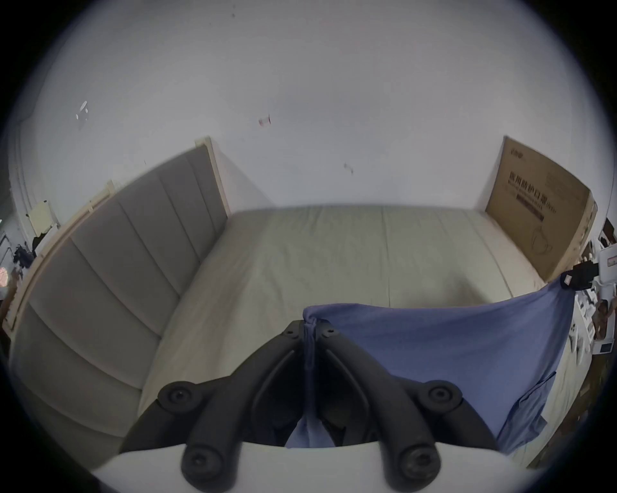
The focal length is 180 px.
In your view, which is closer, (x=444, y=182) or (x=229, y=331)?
(x=229, y=331)

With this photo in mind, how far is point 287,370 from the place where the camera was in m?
0.07

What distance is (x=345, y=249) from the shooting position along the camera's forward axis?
57.5cm

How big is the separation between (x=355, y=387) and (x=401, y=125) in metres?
0.83

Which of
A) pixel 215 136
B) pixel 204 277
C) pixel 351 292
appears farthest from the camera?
pixel 215 136

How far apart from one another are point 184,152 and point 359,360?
74.1 cm

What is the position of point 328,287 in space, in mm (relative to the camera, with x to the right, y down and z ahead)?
(51, 104, 469)

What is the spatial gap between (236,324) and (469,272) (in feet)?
2.35

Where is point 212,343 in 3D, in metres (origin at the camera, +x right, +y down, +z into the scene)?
(-0.228, 0.228, 0.356)

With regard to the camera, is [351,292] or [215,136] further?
[215,136]

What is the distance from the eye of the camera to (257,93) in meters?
0.52

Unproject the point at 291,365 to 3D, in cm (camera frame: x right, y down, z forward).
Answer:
(-0.8, 5.4, 7.3)

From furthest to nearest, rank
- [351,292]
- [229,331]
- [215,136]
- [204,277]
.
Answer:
1. [215,136]
2. [204,277]
3. [351,292]
4. [229,331]

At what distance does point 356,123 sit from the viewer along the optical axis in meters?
0.59

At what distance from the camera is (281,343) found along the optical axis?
0.08 m

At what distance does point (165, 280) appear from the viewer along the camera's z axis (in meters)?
0.41

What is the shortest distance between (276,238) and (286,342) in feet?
1.90

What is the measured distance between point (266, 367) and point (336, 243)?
0.55 meters

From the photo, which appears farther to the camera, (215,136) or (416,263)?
(215,136)

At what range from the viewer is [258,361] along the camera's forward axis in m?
0.07

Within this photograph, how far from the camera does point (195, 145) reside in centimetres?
61.5

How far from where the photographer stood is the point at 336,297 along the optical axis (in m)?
0.44

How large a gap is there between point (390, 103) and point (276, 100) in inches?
17.51
